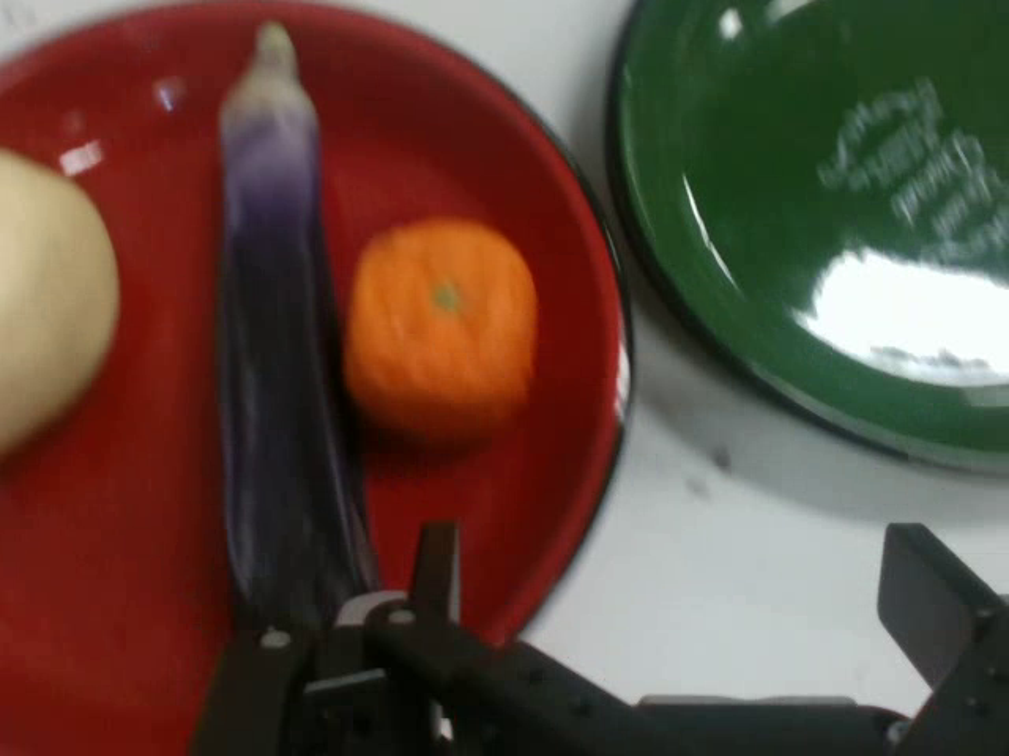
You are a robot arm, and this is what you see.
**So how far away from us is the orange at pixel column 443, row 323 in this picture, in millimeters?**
I'd say 249 mm.

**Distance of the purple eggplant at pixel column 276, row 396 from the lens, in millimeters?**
I'd say 257 mm.

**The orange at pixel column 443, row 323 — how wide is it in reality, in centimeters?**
About 5.2 cm across.

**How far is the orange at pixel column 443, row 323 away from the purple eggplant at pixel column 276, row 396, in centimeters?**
Just about 5.0 cm.

